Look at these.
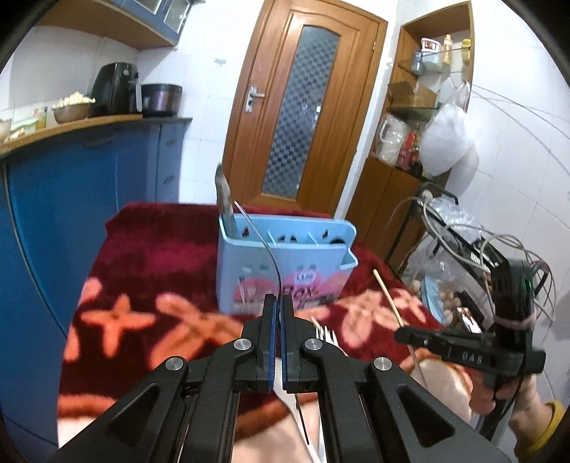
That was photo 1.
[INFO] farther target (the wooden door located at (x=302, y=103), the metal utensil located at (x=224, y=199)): wooden door
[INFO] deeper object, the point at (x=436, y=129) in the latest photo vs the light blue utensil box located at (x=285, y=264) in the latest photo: point at (x=436, y=129) in the latest photo
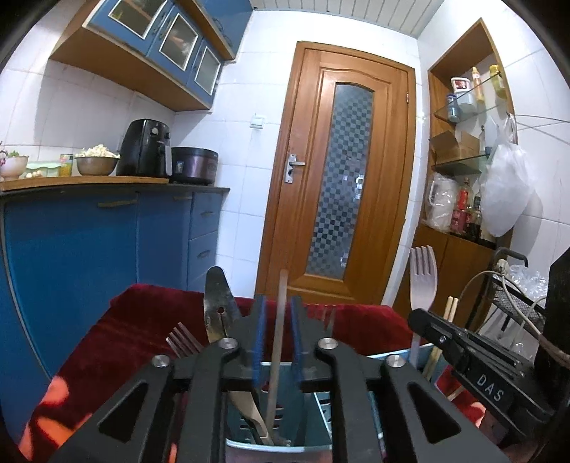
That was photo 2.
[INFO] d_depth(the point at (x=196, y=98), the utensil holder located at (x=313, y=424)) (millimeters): 903
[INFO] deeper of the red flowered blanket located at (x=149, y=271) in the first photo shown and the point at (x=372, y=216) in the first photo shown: point at (x=372, y=216) in the first photo shown
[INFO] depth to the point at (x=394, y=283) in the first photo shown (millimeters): 412
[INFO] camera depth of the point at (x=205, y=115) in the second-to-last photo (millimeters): 1189
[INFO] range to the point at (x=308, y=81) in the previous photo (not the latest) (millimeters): 1125
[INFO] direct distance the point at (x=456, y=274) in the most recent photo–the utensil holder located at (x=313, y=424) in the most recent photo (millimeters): 903
